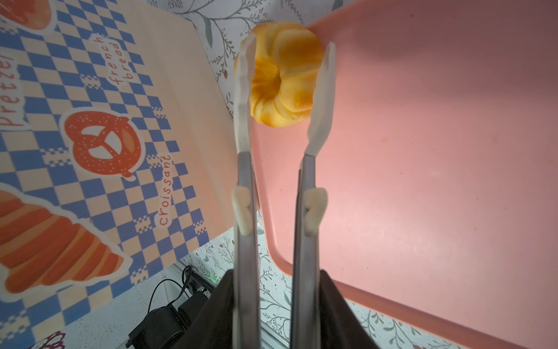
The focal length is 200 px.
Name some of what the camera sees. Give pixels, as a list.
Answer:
- fluted ring cake (282, 76)

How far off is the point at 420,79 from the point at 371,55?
4.1 centimetres

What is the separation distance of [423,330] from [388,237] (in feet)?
0.260

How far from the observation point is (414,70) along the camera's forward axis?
148 millimetres

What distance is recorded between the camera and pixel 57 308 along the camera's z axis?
0.367ft

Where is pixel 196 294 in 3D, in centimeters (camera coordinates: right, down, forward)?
(-18.3, 26.5, 44.4)

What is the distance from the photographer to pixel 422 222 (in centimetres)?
16.8

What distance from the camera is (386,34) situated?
0.502ft

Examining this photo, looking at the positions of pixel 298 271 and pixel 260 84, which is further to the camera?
pixel 260 84

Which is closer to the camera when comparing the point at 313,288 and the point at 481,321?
the point at 313,288

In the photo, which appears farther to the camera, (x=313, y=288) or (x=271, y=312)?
(x=271, y=312)

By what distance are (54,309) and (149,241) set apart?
0.056m

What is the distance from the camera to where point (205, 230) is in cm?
19.9

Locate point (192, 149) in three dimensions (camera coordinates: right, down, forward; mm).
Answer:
(-94, -22, 215)

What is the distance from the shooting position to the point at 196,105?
242 millimetres

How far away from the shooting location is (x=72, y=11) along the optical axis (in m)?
0.166

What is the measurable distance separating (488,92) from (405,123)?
4.8 centimetres

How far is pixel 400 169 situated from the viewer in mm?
168
